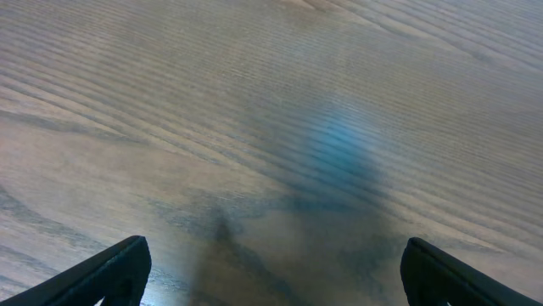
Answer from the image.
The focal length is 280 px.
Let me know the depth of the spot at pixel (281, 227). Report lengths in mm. 171
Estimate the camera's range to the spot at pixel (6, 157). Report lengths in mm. 167
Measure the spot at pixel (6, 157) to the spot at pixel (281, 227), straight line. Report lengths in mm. 174
